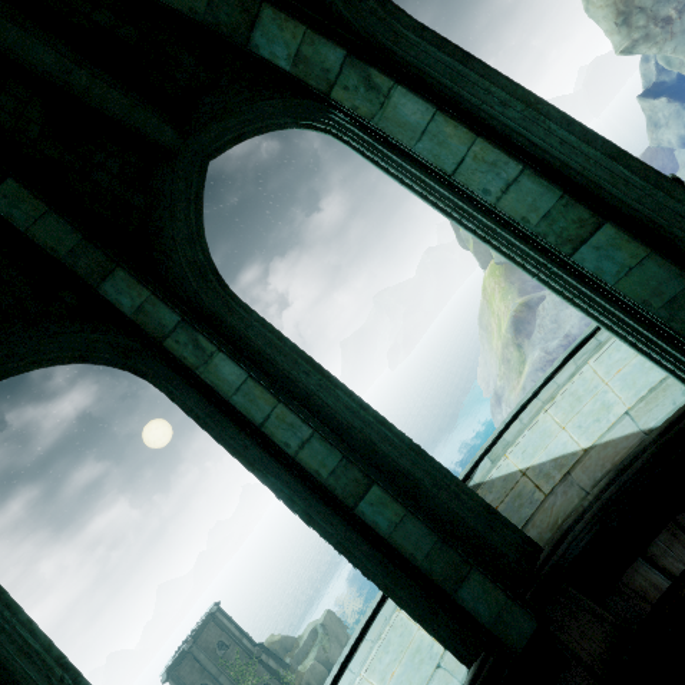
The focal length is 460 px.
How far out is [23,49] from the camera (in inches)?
154

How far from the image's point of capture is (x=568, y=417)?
684cm

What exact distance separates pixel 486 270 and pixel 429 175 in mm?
72466

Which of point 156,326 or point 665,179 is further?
point 156,326

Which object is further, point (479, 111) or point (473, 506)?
point (473, 506)

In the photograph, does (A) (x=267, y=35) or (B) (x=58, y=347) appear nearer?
(A) (x=267, y=35)

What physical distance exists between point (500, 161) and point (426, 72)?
105cm

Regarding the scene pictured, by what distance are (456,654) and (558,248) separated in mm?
4030

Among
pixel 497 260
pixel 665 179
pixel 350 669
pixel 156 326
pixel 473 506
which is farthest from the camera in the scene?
pixel 497 260

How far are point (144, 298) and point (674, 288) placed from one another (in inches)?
191

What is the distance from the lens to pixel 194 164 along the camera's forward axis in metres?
5.13

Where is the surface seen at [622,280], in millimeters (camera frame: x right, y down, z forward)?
(2327, -547, 3963)

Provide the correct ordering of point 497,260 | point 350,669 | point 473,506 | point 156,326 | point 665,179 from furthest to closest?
point 497,260 > point 350,669 > point 473,506 > point 156,326 > point 665,179

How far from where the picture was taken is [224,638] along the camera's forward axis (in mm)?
44061

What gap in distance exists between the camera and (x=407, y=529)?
15.6 feet

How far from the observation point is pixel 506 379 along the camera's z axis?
55.0 meters

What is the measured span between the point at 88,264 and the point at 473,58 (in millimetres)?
4206

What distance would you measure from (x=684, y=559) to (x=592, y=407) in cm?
227

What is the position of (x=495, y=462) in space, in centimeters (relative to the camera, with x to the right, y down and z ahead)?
(252, 194, 808)

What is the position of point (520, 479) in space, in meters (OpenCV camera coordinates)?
(2.47, 1.87, 6.83)

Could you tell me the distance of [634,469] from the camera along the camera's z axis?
4817 mm

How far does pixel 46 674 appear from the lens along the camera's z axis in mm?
3846

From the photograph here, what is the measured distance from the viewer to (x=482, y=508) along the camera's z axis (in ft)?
16.9
